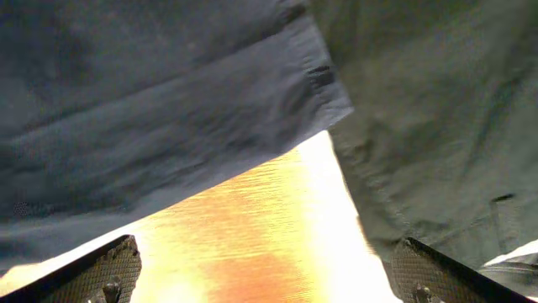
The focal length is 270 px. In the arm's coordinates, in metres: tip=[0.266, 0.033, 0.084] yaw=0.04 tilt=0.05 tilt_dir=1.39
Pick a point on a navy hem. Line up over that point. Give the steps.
Navy hem: pixel (151, 109)
Where the gripper would land: (265, 151)
Gap right in the image ≈ -0.073 m
Gap up in the image ≈ 0.027 m
Image right, in the arm's axes = (cos(yaw), sin(yaw)) = (cos(0.04), sin(0.04)) = (0.999, 0.040)
Image up, in the arm's axes = (-sin(yaw), cos(yaw)) = (-0.040, 0.999)
Move = gap right × image right + gap up × image up = -0.073 × (0.999, 0.040) + 0.027 × (-0.040, 0.999) = (-0.074, 0.024) m
Goal = tip + move = (0.266, 0.033) + (-0.074, 0.024) = (0.192, 0.057) m
Length of the move = √((-0.074)² + 0.024²) = 0.078 m
Lined up already (within 0.02 m)? 0.078 ≥ 0.02, so no
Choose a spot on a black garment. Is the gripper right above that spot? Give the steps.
Black garment: pixel (429, 126)
Where the gripper would land: (265, 151)
Gap right in the image ≈ 0.095 m
Gap up in the image ≈ 0.022 m
Image right, in the arm's axes = (cos(yaw), sin(yaw)) = (cos(0.04), sin(0.04)) = (0.999, 0.040)
Image up, in the arm's axes = (-sin(yaw), cos(yaw)) = (-0.040, 0.999)
Move = gap right × image right + gap up × image up = 0.095 × (0.999, 0.040) + 0.022 × (-0.040, 0.999) = (0.094, 0.026) m
Goal = tip + move = (0.266, 0.033) + (0.094, 0.026) = (0.360, 0.059) m
Length of the move = √(0.094² + 0.026²) = 0.098 m
Lined up (within 0.02 m)? 0.098 ≥ 0.02, so no
